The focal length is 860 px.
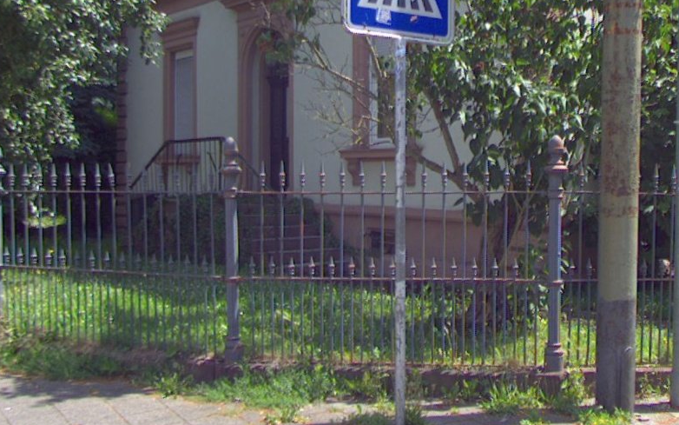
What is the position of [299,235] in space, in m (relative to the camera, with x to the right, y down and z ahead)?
(-0.58, 0.32, 12.62)

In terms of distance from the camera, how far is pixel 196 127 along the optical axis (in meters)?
16.3

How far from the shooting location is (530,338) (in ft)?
22.4

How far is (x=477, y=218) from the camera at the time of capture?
6.79 meters

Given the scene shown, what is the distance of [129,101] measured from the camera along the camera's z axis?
1861 centimetres

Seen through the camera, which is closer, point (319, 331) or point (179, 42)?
point (319, 331)

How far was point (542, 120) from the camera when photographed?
6233mm

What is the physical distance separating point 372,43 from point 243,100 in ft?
26.0

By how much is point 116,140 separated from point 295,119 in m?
6.81

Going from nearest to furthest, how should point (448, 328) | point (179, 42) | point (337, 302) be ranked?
point (448, 328)
point (337, 302)
point (179, 42)

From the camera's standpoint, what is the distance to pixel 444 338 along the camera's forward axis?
6.77 meters

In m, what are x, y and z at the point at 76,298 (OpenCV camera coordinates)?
(-2.44, 0.77, 8.12)

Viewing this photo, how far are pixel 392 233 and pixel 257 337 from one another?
6289 mm

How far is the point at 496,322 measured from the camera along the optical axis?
7.26 metres

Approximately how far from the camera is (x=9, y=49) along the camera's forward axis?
30.4 feet

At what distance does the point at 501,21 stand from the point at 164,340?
3.63 metres

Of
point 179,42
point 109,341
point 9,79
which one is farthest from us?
point 179,42

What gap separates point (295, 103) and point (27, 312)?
24.6 feet

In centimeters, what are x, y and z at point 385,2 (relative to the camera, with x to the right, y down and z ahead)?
(26, -114, 487)

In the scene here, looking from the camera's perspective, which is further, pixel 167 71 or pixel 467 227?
pixel 167 71

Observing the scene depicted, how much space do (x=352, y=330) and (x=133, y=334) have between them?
5.52ft

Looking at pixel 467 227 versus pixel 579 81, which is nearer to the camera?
pixel 467 227

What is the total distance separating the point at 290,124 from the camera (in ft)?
45.5
